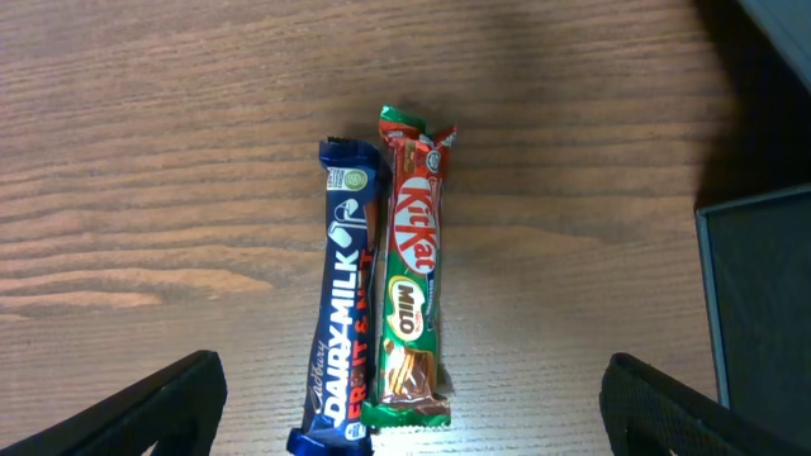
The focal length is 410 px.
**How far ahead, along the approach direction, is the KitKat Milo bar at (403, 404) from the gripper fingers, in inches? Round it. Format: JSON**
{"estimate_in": 2}

